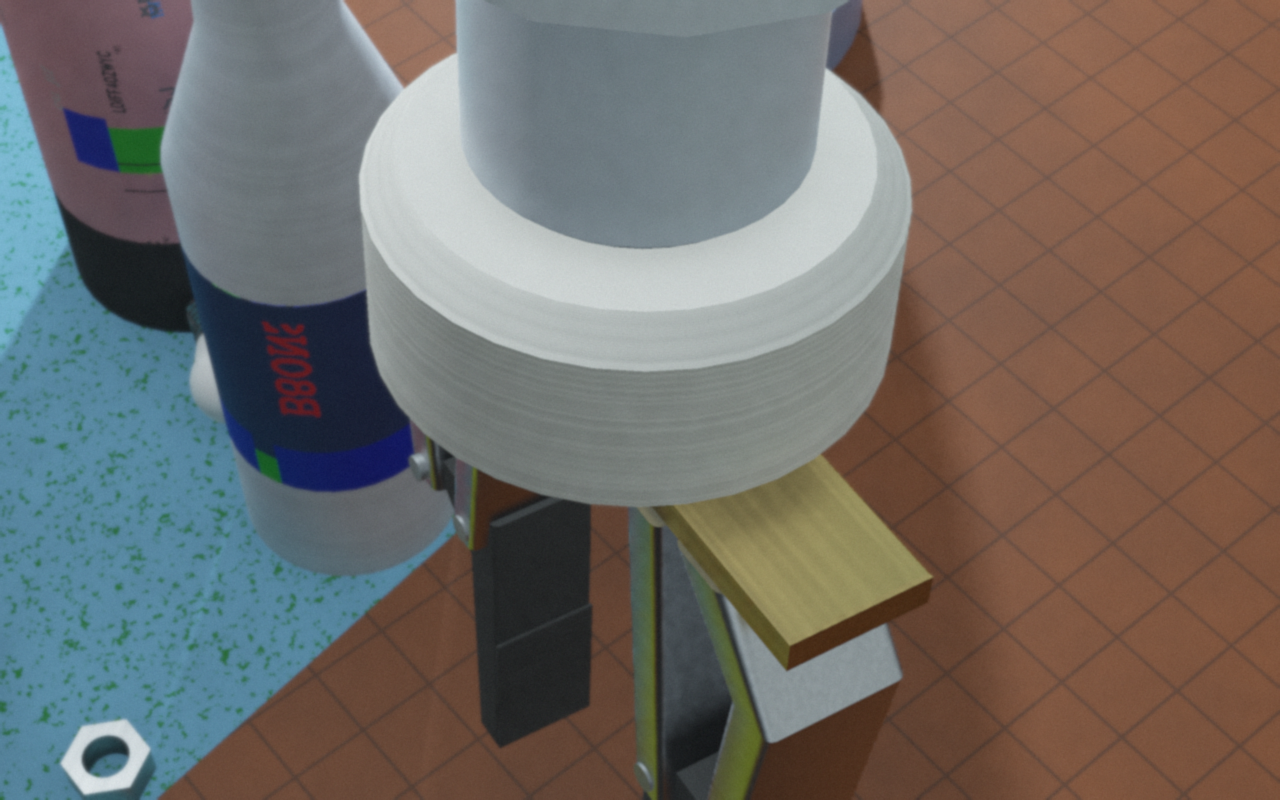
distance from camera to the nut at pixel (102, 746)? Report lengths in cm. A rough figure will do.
57
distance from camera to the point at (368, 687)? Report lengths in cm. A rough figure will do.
59
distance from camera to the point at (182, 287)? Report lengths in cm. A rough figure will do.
64
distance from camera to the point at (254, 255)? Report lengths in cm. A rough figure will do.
50
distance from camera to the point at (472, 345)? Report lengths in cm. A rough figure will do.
26
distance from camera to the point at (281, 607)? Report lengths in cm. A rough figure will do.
60
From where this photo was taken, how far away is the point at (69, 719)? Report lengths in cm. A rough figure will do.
58
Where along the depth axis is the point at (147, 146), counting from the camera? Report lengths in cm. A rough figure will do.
60
